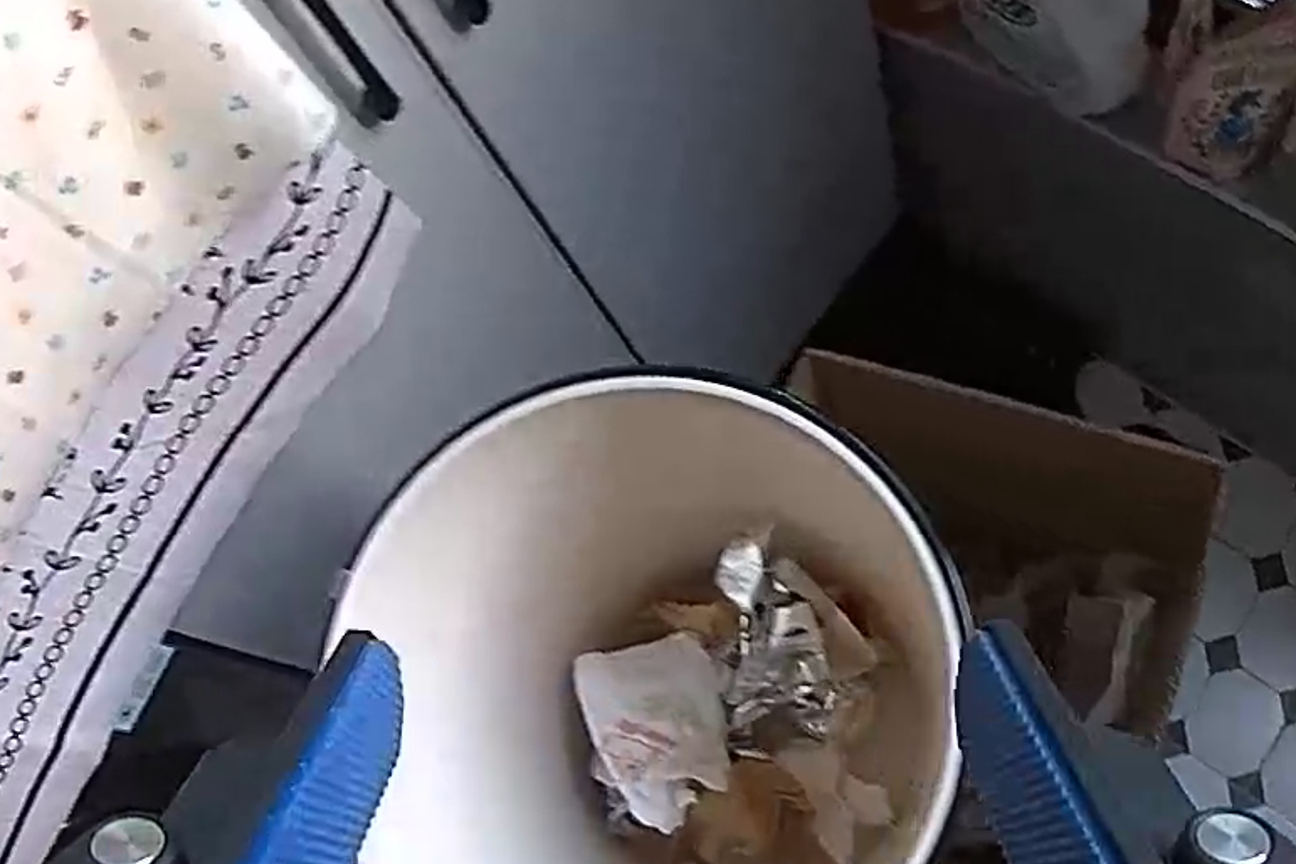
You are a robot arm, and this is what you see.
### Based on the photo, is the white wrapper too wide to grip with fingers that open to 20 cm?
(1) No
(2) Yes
1

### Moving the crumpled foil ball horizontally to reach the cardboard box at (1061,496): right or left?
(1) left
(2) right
2

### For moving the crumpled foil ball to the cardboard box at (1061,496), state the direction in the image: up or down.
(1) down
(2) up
2

